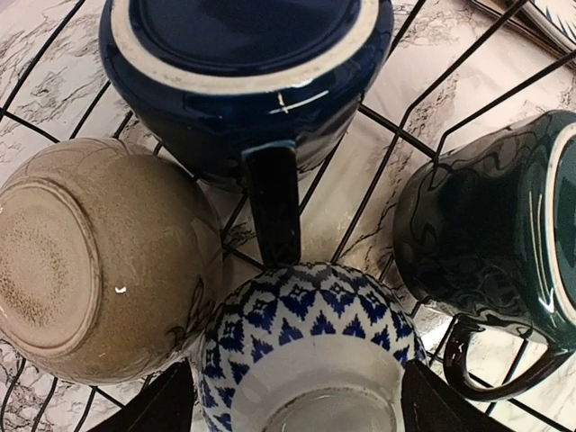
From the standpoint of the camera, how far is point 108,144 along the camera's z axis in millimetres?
99

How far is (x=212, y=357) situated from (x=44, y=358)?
62mm

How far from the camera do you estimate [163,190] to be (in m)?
0.102

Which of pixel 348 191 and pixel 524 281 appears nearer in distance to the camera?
pixel 524 281

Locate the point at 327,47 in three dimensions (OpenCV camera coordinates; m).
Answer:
(0.007, -0.039, 0.060)

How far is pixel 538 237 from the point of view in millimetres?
63

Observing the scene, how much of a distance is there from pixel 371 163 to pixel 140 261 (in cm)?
13.7

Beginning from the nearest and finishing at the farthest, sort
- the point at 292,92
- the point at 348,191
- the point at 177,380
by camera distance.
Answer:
the point at 292,92, the point at 177,380, the point at 348,191

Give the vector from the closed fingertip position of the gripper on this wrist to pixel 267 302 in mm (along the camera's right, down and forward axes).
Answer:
(-10, -26, 7)

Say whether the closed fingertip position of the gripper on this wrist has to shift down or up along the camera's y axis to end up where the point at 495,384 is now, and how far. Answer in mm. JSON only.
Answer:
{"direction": "down", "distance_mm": 72}

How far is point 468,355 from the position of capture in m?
0.174

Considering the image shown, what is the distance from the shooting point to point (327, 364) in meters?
0.083

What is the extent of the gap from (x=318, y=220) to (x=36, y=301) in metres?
0.141

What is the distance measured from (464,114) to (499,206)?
0.144m

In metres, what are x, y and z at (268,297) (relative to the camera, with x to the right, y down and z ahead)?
(-0.009, 0.026, 0.101)

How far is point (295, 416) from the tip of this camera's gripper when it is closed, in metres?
0.018

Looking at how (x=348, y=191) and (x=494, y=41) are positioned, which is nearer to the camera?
(x=348, y=191)

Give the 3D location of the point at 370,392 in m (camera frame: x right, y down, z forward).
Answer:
(0.023, 0.051, 0.079)

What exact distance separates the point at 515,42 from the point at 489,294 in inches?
10.35

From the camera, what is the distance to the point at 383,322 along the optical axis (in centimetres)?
9.9

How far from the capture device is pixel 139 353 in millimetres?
90

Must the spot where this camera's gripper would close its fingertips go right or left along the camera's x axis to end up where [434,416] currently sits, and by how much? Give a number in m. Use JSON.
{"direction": "right", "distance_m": 0.038}

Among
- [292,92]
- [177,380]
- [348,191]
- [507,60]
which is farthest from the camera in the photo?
[507,60]

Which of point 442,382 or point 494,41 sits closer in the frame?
point 442,382

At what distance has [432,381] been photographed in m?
0.074

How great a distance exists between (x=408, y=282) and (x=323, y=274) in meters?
0.055

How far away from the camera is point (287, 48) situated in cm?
6.0
